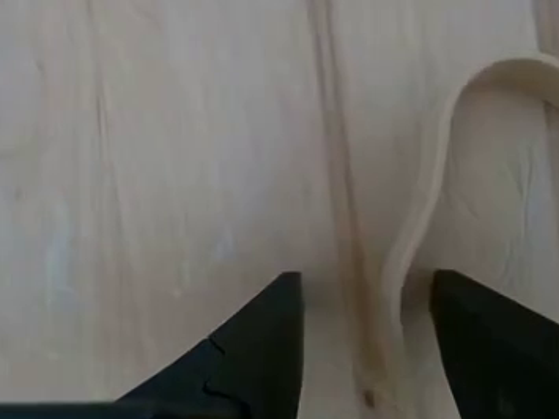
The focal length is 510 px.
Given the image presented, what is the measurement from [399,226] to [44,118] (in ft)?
0.268

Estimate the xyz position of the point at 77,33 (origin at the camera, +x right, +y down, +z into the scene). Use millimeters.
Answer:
(-44, -39, 114)

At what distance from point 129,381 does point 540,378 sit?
0.088m

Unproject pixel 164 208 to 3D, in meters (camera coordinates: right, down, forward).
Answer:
(-0.025, 0.000, 0.115)

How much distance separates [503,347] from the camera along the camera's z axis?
0.237 feet

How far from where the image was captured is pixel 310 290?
113 mm

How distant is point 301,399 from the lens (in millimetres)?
115

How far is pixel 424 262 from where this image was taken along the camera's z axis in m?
0.111

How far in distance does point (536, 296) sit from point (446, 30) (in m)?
0.062

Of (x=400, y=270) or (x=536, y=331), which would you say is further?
(x=400, y=270)

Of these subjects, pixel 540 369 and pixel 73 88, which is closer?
pixel 540 369

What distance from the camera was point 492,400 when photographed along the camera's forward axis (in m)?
0.077

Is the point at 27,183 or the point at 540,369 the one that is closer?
the point at 540,369

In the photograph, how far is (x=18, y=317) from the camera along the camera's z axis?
11.9 cm

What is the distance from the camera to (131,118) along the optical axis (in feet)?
0.375

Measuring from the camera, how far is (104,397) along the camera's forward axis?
11.8 cm

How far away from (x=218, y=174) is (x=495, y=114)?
6.2cm

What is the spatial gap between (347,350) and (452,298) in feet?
0.104

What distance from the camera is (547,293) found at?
0.358ft

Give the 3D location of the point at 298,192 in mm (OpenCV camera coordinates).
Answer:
(4, -4, 112)

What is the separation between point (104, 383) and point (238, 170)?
5.6cm
